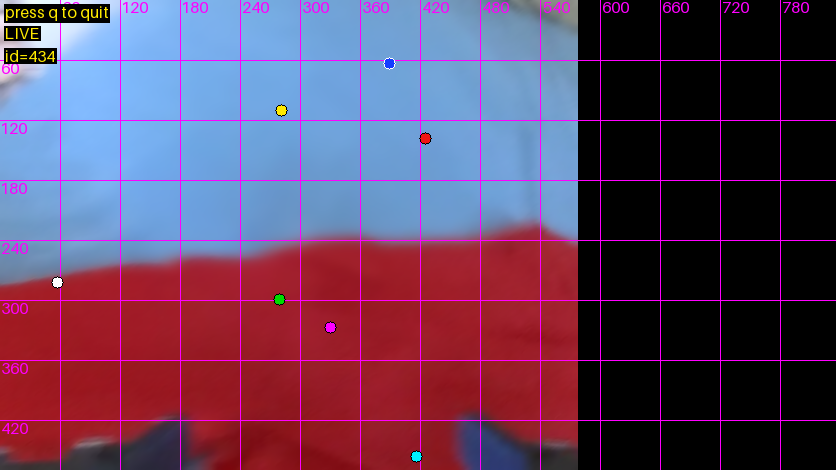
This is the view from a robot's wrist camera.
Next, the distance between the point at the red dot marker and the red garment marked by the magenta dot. It comes to 26.1 centimeters.
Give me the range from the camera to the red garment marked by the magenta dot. Roughly 29.7 centimeters from the viewpoint.
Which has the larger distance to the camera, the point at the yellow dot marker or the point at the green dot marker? The point at the yellow dot marker is deeper.
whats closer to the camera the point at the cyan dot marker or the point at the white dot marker The point at the cyan dot marker is nearer the lens.
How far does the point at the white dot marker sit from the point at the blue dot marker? roughly 47.5 centimeters
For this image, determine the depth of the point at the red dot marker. Somewhere near 47.1 centimeters.
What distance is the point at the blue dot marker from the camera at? Maybe 58.6 centimeters.
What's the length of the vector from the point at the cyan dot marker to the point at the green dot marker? About 13.1 centimeters.
